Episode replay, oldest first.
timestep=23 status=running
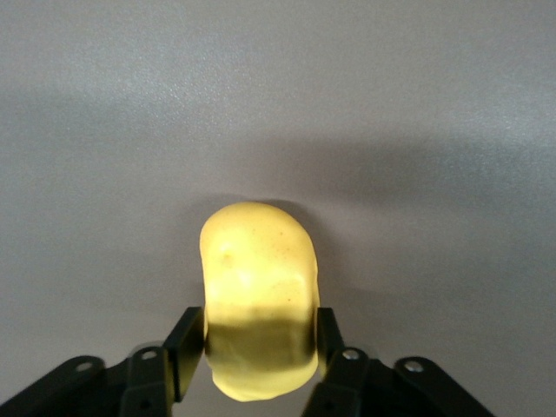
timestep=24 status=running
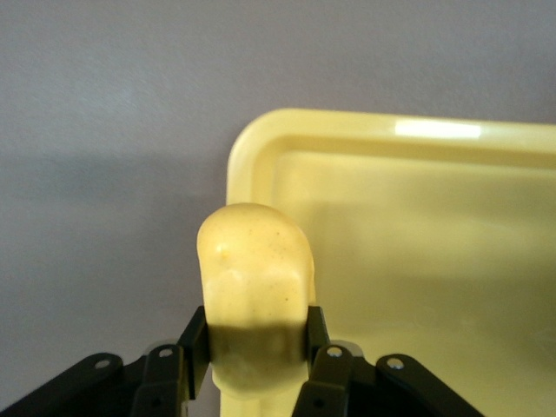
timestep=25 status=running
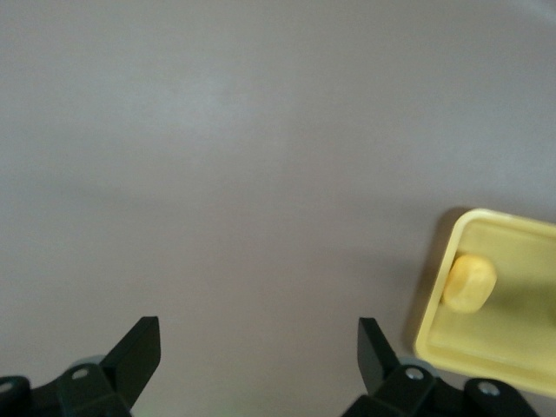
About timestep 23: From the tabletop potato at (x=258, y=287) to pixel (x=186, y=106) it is 9.0 centimetres.
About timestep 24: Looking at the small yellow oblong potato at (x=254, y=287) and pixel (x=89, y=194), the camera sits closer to the small yellow oblong potato at (x=254, y=287).
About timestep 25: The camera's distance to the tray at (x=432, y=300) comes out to 52.8 centimetres.
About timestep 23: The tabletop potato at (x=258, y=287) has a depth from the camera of 14.3 centimetres.
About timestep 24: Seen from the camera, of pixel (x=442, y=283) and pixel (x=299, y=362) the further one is pixel (x=442, y=283).
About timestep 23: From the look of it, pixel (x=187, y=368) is 13.3 centimetres from the camera.
